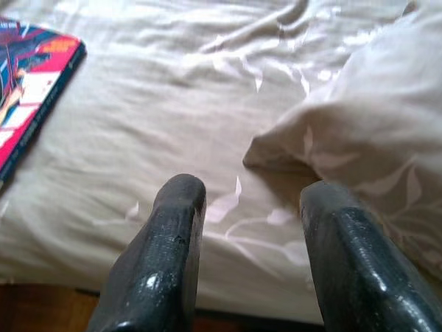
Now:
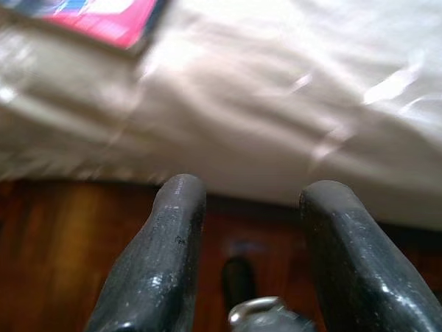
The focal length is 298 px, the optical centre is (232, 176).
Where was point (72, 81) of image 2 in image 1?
out of view
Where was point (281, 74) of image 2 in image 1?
[120, 204]
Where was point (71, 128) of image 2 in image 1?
out of view
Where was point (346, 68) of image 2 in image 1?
hidden
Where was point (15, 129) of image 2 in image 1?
out of view
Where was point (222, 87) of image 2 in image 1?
[68, 218]
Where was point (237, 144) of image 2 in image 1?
[82, 269]
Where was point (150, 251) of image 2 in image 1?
on the gripper
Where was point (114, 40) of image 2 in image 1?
out of view
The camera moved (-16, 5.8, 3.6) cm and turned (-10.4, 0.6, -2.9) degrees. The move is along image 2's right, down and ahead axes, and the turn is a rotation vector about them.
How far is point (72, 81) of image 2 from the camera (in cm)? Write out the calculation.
Match in image 1: out of view, so can't triangulate
Depth ≈ 25.8 cm
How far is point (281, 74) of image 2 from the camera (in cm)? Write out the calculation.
Match in image 1: (120, 204)
Lens distortion: small
Without the rotation = (120, 204) rotated by (10.4, -0.6, 2.9) degrees = (116, 144)
Shift in x = 116 − 281 = -165 px
Pixels from centre = 116 − 232 = -116 px
Depth = (focal length × move right − pixels from centre × move ahead) / shift = (298 × (-16) − (-116) × 3.6) / (-165) = (-4768 − (-417.6)) / (-165) = -4350.4 / (-165) = 26.4 cm
